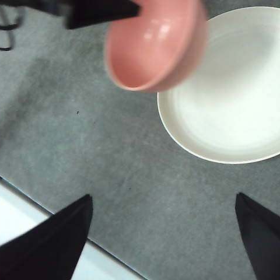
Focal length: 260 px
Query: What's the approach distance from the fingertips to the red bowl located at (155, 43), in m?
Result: About 0.231 metres along the axis.
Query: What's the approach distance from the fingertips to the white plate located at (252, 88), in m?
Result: About 0.218 metres along the axis.
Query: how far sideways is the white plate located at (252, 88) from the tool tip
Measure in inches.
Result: It's 4.3 inches right.
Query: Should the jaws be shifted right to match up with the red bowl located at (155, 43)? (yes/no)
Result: no
